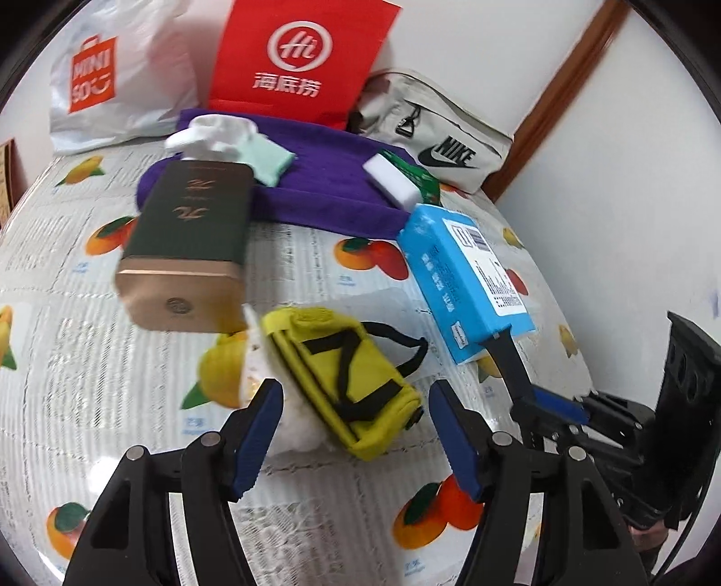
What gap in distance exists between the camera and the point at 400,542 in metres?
0.138

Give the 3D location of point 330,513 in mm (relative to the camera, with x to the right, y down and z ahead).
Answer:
(-16, 124, 138)

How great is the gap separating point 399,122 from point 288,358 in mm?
432

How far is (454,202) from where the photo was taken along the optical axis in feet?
1.521

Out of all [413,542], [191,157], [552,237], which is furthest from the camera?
[552,237]

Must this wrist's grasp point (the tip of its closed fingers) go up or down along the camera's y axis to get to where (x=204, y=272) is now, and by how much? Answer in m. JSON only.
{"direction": "up", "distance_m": 0.056}

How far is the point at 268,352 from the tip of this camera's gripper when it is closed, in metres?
0.056

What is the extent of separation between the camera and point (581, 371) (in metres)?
0.349

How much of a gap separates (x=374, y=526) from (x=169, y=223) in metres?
0.228

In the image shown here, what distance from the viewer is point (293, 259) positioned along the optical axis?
235 mm

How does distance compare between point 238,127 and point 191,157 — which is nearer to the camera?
point 191,157

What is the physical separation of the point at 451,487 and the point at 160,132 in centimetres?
52.0

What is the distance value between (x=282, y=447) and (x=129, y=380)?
0.355 feet

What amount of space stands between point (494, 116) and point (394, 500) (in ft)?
2.586

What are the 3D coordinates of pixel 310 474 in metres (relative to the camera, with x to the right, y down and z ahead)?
(-0.028, 0.099, 0.148)

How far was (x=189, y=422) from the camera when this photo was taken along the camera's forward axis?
135mm

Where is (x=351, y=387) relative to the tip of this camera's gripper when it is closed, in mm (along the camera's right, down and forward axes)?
(-3, 10, 31)

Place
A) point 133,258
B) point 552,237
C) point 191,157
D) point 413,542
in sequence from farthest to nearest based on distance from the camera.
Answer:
point 552,237, point 191,157, point 413,542, point 133,258

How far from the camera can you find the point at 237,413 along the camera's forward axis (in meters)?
0.086

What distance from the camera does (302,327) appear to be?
16.9cm

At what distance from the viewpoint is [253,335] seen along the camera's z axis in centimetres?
15.5

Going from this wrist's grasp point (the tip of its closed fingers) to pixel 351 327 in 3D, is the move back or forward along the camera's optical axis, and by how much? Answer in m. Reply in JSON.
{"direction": "forward", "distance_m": 0.062}

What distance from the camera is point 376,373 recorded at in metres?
0.176

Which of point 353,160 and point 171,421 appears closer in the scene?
point 171,421

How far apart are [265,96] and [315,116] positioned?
0.285ft

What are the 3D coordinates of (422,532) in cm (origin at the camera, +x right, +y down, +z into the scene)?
(4.6, 15.5, 14.6)
